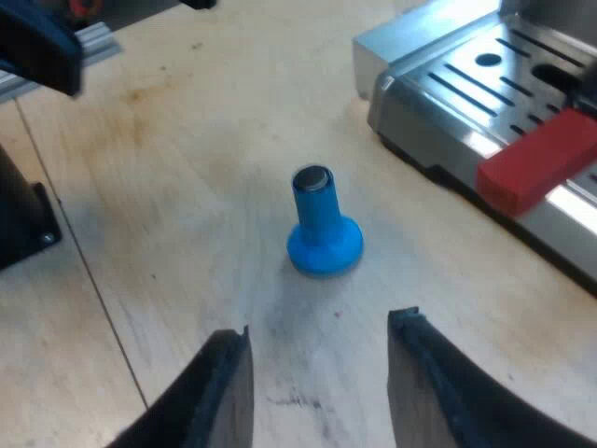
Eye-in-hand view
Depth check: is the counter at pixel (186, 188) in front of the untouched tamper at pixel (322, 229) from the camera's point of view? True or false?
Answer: false
